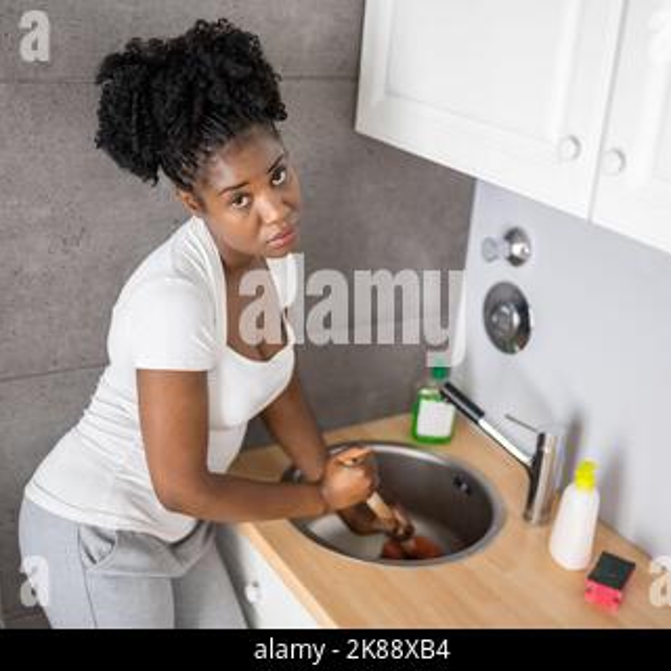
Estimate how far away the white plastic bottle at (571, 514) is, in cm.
135.8
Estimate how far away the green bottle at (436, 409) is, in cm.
166.8
